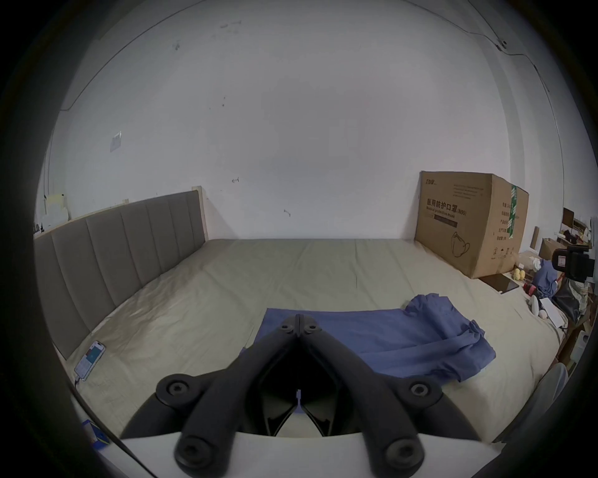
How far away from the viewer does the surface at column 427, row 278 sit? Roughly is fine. Depth: 61 cm.
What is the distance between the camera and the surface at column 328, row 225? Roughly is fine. That's 113 cm.
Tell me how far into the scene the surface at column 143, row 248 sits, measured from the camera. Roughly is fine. 56 cm or so.
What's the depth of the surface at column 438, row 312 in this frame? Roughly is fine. I'd estimate 37 cm.
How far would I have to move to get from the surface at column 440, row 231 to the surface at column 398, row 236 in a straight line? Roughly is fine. Approximately 33 cm.
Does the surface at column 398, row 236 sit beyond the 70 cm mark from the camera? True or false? True
